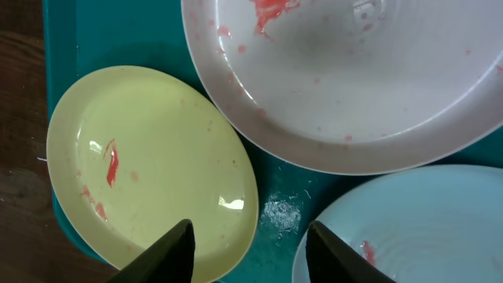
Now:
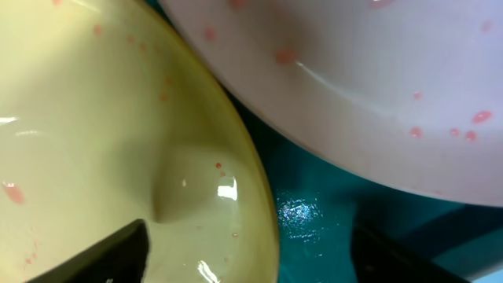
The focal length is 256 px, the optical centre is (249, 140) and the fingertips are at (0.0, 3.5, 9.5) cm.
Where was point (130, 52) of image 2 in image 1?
[195, 110]
